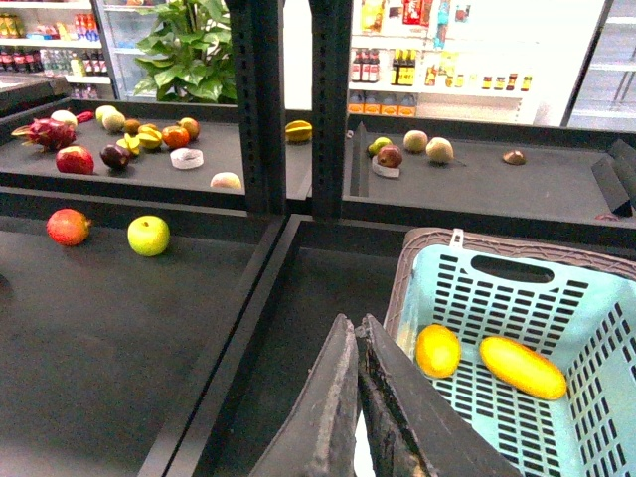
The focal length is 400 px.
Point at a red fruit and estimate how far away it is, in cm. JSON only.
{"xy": [69, 227], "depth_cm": 84.2}
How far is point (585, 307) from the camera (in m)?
0.529
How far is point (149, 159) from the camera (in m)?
1.285
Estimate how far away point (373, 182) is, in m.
1.159
